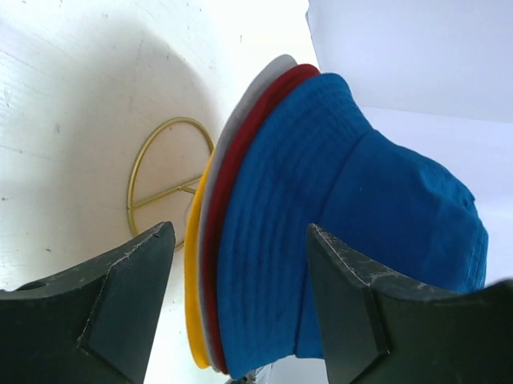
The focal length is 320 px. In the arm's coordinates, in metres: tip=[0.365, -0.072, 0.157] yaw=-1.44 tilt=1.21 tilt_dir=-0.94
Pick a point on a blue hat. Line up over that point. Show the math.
Blue hat: pixel (317, 166)
Where the gripper would land: (44, 186)
Error right in the image ≈ 0.061 m
Error up in the image ≈ 0.016 m
Image right, in the arm's axes = (cos(yaw), sin(yaw)) = (cos(-1.44), sin(-1.44)) = (0.130, -0.991)
Image up, in the arm's axes = (-sin(yaw), cos(yaw)) = (0.991, 0.130)
Move = error right × image right + error up × image up = 0.061 × (0.130, -0.991) + 0.016 × (0.991, 0.130) = (0.024, -0.058) m
Target = tip + move = (0.365, -0.072) + (0.024, -0.058) = (0.389, -0.130) m
Distance to move = √(0.024² + (-0.058)²) = 0.063 m
Already lined up (within 0.02 m)? 0.063 ≥ 0.02, so no
